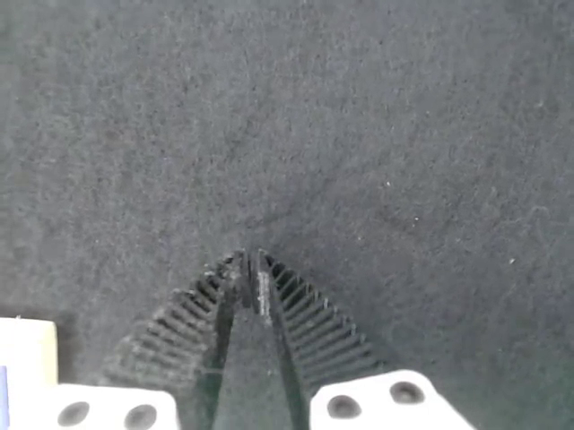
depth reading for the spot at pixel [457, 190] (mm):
127
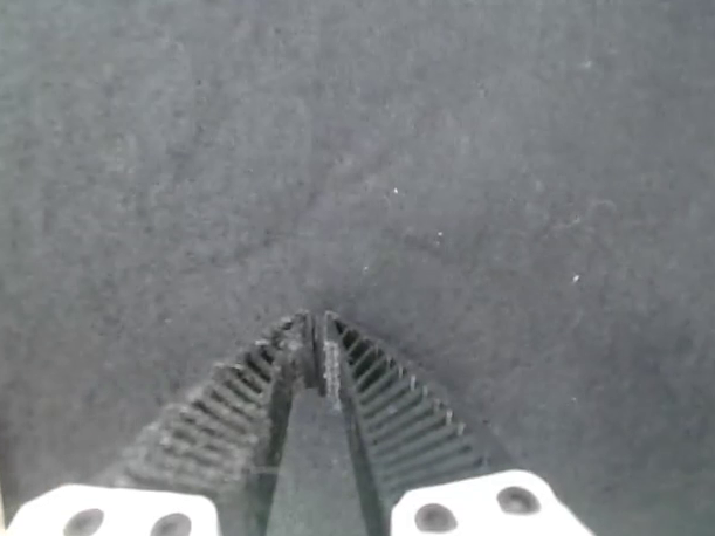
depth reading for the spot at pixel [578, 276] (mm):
129
